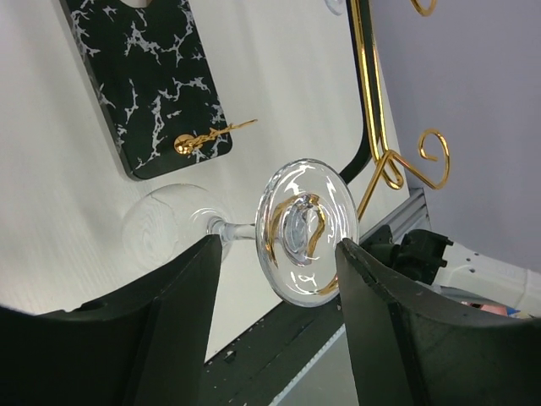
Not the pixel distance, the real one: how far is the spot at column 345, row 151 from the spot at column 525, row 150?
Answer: Around 379 millimeters.
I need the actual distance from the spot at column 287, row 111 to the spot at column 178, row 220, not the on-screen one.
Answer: Around 257 millimeters.
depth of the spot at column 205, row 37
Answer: Around 434 millimeters.
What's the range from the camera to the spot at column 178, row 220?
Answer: Around 397 millimeters.
